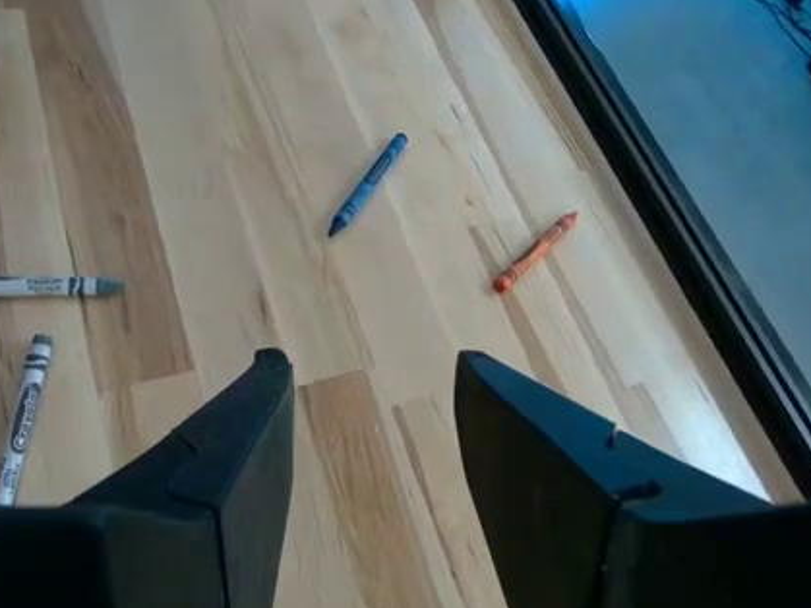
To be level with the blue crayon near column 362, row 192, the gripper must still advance 25.9 centimeters.
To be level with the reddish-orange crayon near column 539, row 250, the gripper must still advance 26.4 centimeters.
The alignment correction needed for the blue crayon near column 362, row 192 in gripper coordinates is 1.0 centimeters right and 3.0 centimeters down.
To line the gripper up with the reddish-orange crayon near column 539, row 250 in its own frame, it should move 11.8 centimeters right and 6.7 centimeters down.
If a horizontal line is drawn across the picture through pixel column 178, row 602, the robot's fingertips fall above it.
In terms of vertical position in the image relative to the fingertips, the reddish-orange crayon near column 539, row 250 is further up.
